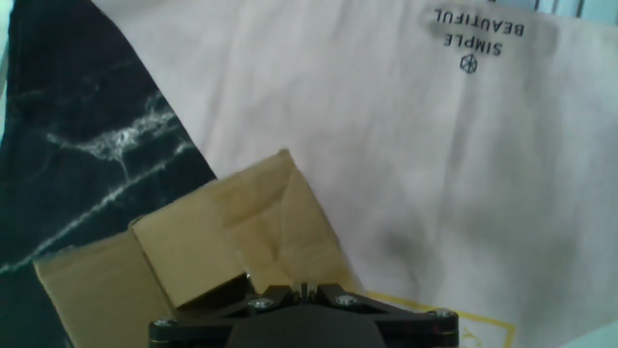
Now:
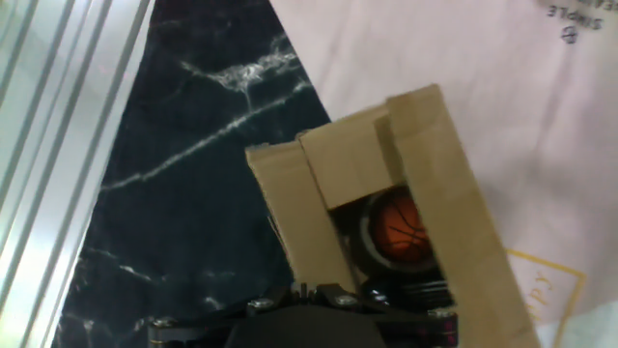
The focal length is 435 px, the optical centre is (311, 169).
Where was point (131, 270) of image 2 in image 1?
out of view
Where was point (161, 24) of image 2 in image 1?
[20, 96]
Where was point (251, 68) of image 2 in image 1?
[125, 133]
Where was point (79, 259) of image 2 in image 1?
out of view
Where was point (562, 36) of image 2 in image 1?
[461, 65]
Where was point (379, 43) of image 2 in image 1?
[263, 93]
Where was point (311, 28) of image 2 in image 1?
[187, 83]
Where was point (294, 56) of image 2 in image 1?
[173, 115]
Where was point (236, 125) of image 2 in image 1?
[112, 198]
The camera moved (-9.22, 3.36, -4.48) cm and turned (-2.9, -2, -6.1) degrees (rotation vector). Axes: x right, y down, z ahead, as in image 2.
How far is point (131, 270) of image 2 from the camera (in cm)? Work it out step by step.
Same point in image 1: out of view, so can't triangulate
Depth ≈ 46.8 cm
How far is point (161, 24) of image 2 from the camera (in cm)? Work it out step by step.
Same point in image 1: (20, 96)
Lens distortion: small
Without the rotation = (20, 96) rotated by (2.9, 2, 6.1) degrees = (49, 46)
Disparity in x = 49 - 161 = -112 px
Pixels from centre = 49 - 311 = -262 px
Depth = (focal length · move right - pixels from centre · move ahead) / disparity = (435 · (-9.22) - (-262) · (-4.48)) / (-112) = (-4010.7 - 1173.76) / (-112) = -5184.46 / (-112) = 46.3 cm
